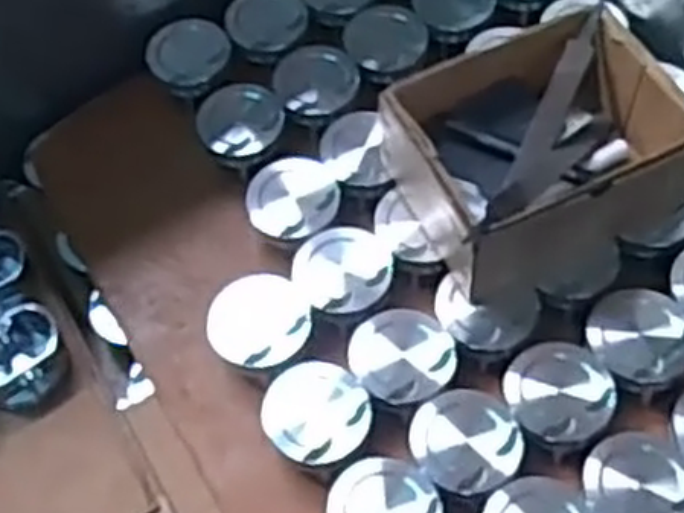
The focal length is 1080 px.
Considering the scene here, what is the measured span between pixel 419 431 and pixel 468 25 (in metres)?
0.386

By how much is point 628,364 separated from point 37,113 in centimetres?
55.2

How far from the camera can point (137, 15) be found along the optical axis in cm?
94.7

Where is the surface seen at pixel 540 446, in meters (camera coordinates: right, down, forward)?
(0.141, 0.136, 0.788)

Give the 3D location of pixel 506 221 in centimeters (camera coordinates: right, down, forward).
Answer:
(11.2, -2.4, 74.5)

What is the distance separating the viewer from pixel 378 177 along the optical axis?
34.81 inches

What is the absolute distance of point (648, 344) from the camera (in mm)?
783

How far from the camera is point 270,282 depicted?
84.5cm

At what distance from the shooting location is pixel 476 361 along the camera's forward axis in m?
0.812

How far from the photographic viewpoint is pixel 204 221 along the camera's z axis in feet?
3.018

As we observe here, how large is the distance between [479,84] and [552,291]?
6.60 inches

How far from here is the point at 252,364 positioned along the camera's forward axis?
81.4 cm

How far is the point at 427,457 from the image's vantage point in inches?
30.40

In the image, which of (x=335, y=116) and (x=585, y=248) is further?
(x=335, y=116)

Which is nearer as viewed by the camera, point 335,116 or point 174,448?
point 174,448

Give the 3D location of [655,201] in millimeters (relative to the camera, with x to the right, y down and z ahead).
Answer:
(234, -42, 817)

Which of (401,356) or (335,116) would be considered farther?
(335,116)

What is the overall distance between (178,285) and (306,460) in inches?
8.25

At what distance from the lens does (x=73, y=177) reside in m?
0.945

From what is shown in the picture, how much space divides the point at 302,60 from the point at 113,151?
0.187 metres

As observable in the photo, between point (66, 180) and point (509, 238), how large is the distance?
0.405m
